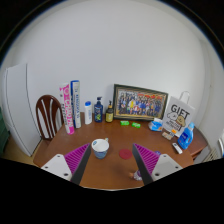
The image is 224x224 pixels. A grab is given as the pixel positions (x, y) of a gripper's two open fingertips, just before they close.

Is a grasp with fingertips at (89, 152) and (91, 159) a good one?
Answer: No

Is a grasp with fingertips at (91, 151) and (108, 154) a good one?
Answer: Yes

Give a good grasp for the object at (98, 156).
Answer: [[92, 153], [109, 152]]

